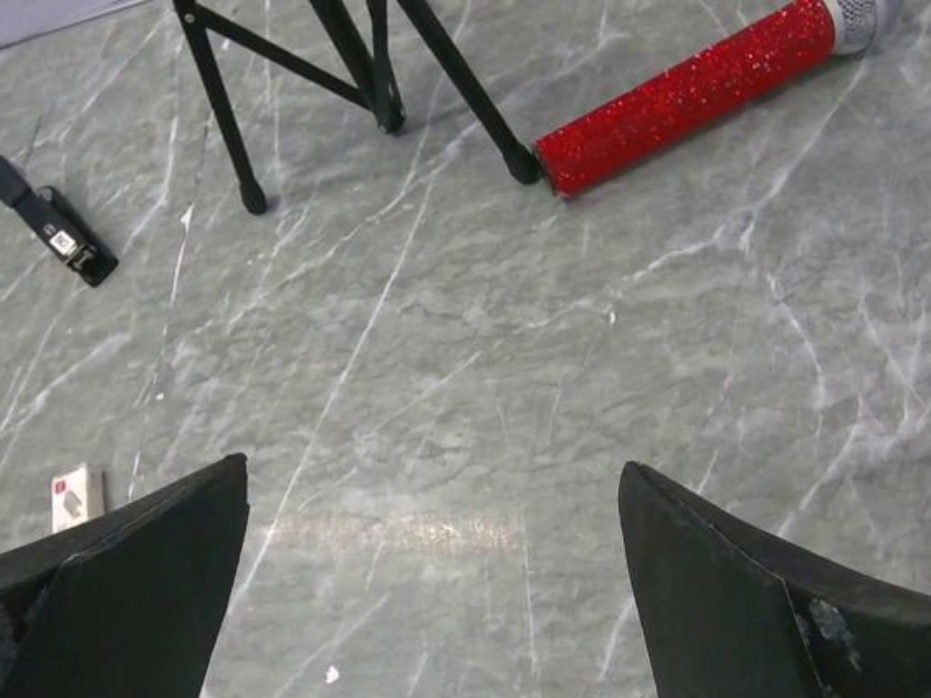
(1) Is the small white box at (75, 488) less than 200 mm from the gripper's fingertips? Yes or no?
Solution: No
